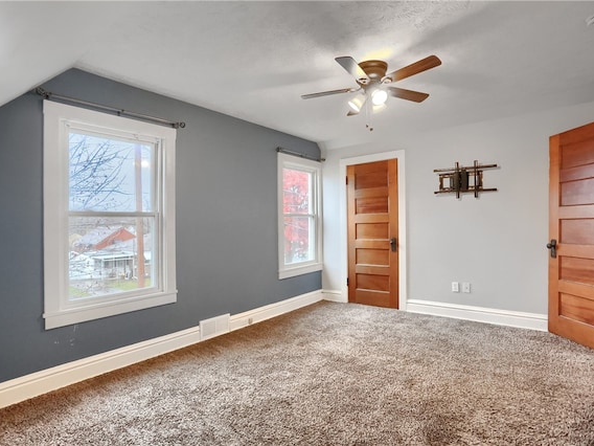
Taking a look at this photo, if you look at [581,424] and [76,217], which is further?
[76,217]

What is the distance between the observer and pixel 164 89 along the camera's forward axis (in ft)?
10.0

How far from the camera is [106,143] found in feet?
9.40

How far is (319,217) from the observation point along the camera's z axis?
536 cm

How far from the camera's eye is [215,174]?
368 centimetres

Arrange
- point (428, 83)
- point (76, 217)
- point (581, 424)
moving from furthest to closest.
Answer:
point (428, 83)
point (76, 217)
point (581, 424)

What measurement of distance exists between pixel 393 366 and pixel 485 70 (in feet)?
8.21

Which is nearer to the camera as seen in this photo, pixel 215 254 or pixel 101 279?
pixel 101 279

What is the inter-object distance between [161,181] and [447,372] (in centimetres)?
290

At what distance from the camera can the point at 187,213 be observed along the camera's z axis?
11.1 feet

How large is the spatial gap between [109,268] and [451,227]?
12.5 ft

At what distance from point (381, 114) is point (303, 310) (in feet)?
8.69

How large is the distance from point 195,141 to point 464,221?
3.24 meters

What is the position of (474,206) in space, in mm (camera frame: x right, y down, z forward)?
(2090, -192, 4234)

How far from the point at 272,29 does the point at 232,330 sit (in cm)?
293

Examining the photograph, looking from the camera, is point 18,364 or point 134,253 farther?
point 134,253

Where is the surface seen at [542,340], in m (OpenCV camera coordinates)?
(2.37, 1.14, 3.49)

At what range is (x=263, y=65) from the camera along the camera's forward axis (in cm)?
266

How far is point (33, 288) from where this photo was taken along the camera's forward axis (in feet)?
7.77

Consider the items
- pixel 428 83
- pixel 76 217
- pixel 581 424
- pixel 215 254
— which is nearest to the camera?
pixel 581 424

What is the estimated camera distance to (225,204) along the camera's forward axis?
380 centimetres

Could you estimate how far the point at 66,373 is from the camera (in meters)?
2.50

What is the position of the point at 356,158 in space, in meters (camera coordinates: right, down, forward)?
(0.84, -0.92, 5.07)
